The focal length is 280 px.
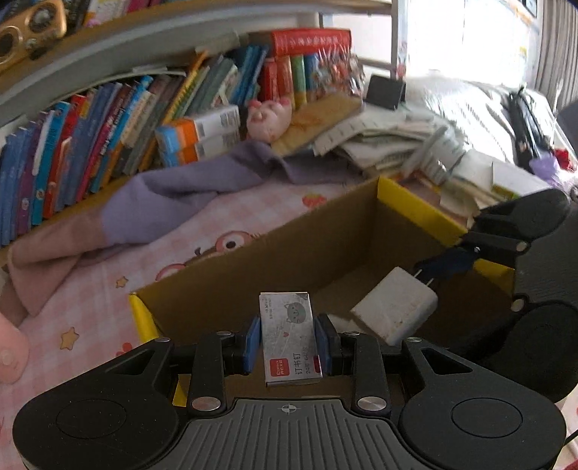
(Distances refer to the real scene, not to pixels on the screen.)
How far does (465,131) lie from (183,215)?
1.021 meters

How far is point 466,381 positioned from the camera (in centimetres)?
5.8

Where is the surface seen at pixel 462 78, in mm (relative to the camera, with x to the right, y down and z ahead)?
(866, -803, 1068)

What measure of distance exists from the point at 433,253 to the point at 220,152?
1.342 feet

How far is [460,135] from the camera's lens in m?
0.475

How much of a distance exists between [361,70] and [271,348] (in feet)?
2.155

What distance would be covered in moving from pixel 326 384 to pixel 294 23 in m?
0.855

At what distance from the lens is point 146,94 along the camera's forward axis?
0.414 metres

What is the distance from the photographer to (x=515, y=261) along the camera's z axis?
0.125 metres

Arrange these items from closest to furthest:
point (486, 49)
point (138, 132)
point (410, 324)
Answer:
point (410, 324)
point (138, 132)
point (486, 49)

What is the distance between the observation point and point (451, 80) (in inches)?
38.91

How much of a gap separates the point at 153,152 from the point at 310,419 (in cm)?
52.8

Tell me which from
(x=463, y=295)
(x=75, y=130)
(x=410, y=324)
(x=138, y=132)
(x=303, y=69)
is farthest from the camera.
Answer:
(x=303, y=69)

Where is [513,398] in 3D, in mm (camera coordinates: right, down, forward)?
(58, 41, 46)

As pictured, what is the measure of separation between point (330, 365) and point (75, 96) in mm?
537

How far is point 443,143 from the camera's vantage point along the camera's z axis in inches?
15.46

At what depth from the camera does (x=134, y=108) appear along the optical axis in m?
0.414

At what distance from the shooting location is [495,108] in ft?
3.413

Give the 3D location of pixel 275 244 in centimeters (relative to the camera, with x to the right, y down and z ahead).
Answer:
(-1.1, 0.7, 22.5)

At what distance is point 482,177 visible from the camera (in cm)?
37.2

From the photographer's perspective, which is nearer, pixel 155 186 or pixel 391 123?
pixel 155 186

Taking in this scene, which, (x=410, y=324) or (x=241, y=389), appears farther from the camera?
(x=241, y=389)
